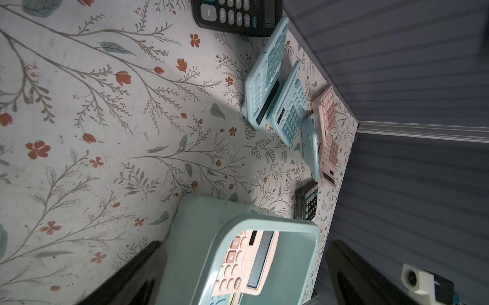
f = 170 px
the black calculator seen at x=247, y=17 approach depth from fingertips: 26 centimetres
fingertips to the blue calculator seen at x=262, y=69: 20 centimetres
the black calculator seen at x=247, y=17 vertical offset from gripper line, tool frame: 14 centimetres up
